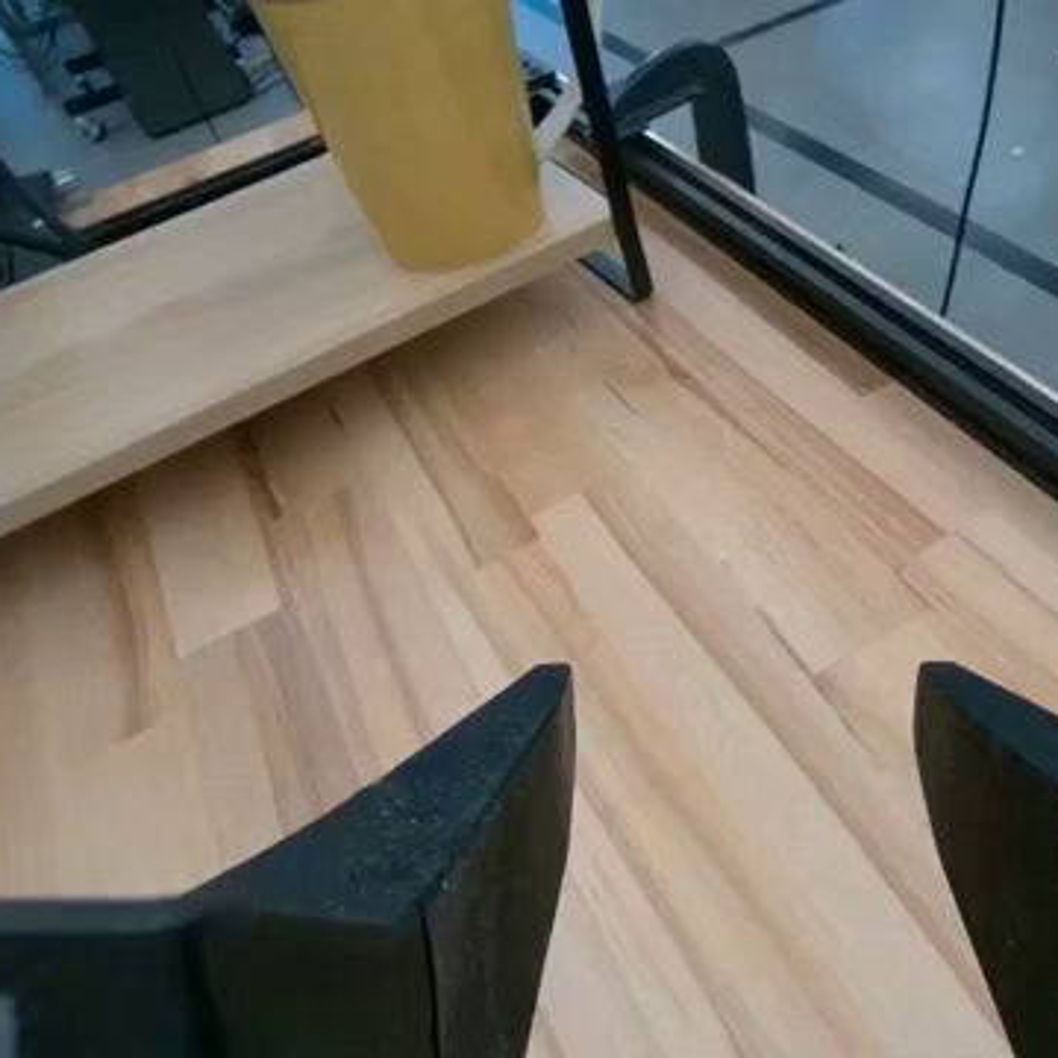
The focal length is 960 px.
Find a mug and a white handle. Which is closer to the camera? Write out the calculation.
Mug: pixel (401, 63), depth ~ 35.3 cm
White handle: pixel (551, 127), depth ~ 43.1 cm
Comparison: 35.3 < 43.1
Answer: mug
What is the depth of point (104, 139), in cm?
298.2
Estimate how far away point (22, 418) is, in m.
0.40
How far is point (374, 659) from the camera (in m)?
0.34
